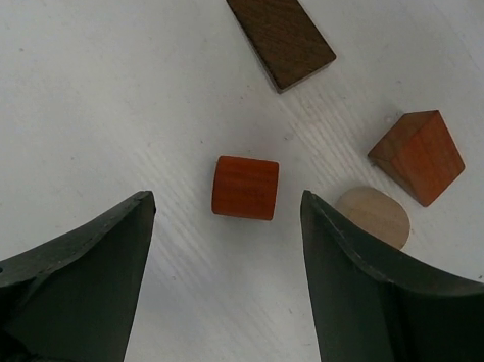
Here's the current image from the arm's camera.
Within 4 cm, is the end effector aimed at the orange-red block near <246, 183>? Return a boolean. true
